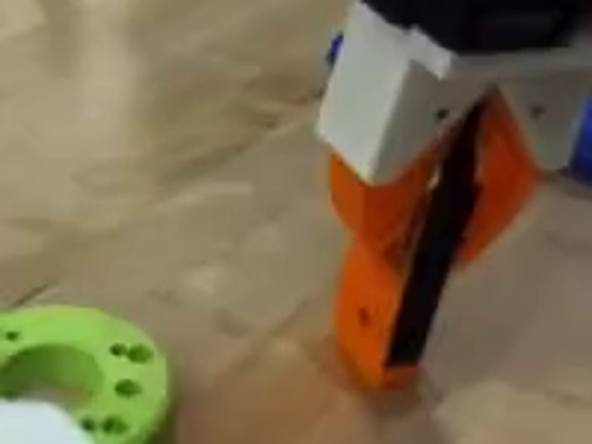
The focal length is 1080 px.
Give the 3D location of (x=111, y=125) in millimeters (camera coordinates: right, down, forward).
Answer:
(-99, -51, 576)

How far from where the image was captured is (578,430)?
414 mm

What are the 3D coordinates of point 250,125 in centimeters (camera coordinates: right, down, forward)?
(-2.5, -5.2, 58.8)

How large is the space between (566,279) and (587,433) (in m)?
0.100

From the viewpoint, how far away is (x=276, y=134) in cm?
58.1

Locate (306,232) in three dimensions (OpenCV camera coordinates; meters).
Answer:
(0.005, 0.005, 0.507)

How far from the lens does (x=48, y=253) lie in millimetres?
477

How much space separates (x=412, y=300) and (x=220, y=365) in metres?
0.085

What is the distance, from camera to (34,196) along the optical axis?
1.687ft

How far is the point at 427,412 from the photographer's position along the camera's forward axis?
414 millimetres

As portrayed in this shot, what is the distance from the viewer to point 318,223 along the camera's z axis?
51.5cm

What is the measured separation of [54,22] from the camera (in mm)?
676

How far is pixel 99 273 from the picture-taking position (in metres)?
0.468

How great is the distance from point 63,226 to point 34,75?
0.501 ft

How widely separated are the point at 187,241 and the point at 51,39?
22.4 centimetres

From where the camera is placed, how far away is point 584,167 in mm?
554

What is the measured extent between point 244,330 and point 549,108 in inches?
6.31

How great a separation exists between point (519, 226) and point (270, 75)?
0.612 ft
